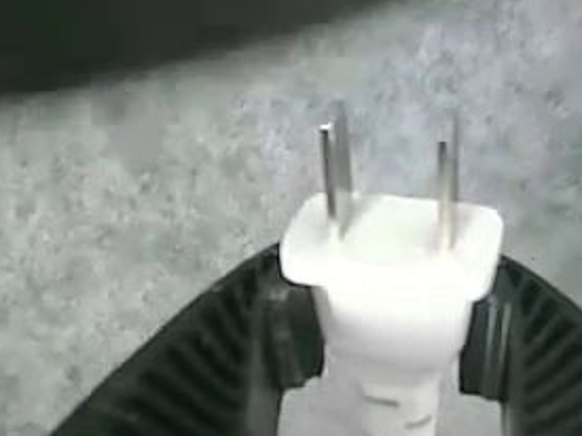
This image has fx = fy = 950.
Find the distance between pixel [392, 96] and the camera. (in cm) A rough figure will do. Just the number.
21
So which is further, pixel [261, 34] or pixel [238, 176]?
pixel [238, 176]
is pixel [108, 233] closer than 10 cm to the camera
No
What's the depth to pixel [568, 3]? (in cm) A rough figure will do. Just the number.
20
